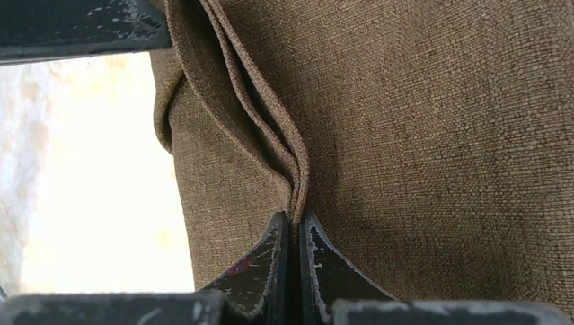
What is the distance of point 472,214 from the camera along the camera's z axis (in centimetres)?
11.7

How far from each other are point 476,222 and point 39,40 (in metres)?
0.151

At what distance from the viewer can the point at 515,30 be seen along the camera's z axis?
108mm

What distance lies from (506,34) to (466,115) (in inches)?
1.00

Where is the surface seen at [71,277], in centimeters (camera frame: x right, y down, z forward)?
(-14.6, 7.8, 26.9)

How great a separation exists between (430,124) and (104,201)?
20.1 cm

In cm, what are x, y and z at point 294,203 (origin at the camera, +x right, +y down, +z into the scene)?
(0.3, 1.5, 13.8)

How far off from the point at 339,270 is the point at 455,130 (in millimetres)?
62

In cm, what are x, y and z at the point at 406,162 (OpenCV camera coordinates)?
(4.0, 0.0, 12.9)

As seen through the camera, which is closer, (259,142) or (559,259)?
(559,259)

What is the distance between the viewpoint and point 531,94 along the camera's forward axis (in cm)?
10.6

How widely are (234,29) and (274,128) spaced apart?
0.053 meters

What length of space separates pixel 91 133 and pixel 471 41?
0.224 metres

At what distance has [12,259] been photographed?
32.0 cm

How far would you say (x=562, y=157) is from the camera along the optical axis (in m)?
0.102

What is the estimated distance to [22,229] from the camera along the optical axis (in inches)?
12.13

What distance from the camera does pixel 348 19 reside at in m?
0.140

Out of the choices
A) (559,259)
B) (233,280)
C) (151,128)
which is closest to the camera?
(233,280)

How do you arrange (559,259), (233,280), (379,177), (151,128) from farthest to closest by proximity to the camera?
1. (151,128)
2. (379,177)
3. (559,259)
4. (233,280)

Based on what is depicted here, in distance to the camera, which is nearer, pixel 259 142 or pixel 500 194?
pixel 500 194

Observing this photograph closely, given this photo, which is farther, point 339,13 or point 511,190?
point 339,13

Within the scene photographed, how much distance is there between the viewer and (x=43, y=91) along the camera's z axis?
0.282 metres

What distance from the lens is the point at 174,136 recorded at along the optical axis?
0.177 m
